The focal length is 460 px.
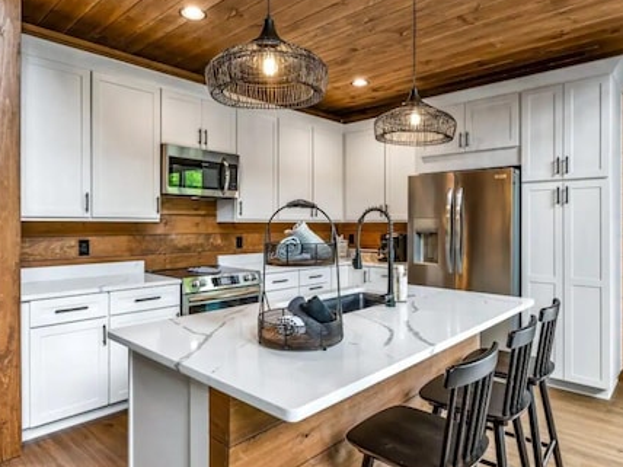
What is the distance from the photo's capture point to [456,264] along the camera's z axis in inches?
148

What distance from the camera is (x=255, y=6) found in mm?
2759

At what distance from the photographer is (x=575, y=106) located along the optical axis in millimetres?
3384

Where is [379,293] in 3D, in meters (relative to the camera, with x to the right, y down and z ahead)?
(0.38, 0.34, 2.59)

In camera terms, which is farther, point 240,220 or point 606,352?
point 240,220

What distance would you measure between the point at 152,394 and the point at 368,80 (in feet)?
11.4

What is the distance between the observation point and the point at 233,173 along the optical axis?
391cm

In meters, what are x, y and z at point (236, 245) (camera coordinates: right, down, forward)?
(-0.74, 0.12, 4.47)

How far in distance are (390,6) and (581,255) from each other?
87.3 inches

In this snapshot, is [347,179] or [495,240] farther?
[347,179]

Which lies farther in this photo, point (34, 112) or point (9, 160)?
point (34, 112)

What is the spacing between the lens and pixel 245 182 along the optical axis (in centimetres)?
410

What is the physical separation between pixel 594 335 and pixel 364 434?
8.59 ft

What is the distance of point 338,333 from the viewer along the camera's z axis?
158cm

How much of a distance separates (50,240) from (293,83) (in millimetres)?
2335

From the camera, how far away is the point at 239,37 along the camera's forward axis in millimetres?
3227

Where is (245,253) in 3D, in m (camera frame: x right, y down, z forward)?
(-0.66, 0.20, 4.53)

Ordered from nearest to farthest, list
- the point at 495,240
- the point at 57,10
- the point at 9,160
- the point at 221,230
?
the point at 9,160, the point at 57,10, the point at 495,240, the point at 221,230

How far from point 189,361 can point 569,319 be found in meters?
3.12

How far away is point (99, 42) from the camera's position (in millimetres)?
3333

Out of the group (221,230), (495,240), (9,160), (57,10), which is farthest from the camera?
(221,230)

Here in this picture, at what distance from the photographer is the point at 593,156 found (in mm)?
3314

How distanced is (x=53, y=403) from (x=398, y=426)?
219 centimetres
